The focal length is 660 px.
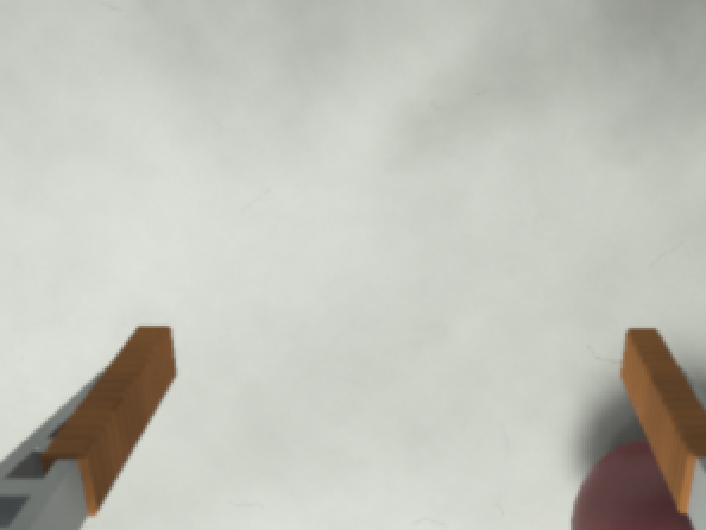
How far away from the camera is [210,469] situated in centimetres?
28.0

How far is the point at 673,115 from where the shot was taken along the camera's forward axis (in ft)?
0.647

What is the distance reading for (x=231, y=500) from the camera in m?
0.286

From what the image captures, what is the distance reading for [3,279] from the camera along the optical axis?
0.251 m

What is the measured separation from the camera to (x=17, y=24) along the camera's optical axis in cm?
21.0

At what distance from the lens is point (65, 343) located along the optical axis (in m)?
0.260

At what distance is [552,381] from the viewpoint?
0.811 feet

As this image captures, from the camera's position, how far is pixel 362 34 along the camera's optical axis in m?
0.198

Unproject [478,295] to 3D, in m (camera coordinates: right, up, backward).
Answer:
(0.046, -0.010, -0.234)

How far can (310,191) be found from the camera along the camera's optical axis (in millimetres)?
224

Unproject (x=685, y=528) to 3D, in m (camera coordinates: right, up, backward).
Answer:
(0.103, -0.080, -0.204)
